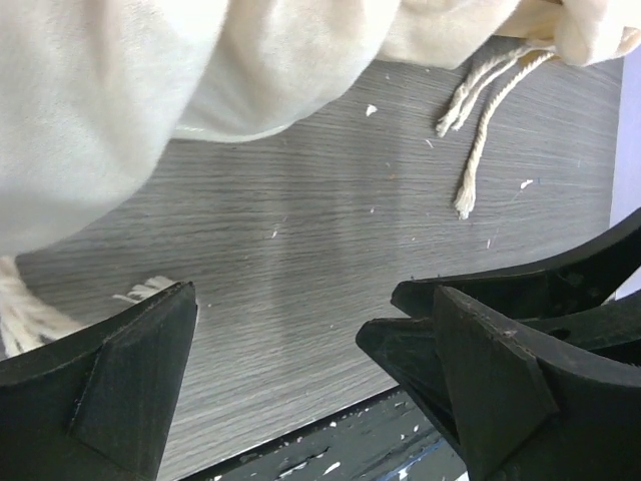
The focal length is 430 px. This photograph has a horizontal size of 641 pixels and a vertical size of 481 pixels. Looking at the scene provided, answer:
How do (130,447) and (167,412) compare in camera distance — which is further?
(167,412)

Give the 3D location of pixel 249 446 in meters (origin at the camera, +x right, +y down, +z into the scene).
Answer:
(-0.038, 0.112, 0.233)

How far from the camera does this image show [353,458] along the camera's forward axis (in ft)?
0.944

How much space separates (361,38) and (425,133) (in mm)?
202

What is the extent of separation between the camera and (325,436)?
26.9 centimetres

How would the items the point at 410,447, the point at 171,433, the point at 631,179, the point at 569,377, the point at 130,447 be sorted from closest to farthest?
the point at 569,377
the point at 130,447
the point at 171,433
the point at 410,447
the point at 631,179

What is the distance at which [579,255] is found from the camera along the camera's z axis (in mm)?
188

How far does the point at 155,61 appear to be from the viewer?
0.281ft

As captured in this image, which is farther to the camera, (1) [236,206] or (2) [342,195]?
(2) [342,195]

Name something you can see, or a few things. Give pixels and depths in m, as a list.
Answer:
- cream ruffle (96, 100): 0.083 m

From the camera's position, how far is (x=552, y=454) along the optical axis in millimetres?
74

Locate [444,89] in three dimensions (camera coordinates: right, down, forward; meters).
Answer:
(0.092, -0.112, 0.322)

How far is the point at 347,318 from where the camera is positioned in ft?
0.899

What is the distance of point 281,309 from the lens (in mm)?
240

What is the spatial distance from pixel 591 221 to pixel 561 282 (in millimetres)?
456

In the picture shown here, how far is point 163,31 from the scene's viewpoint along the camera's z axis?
0.271 ft

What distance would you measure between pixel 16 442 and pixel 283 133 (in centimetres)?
19.0

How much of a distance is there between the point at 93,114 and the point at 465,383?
0.360ft
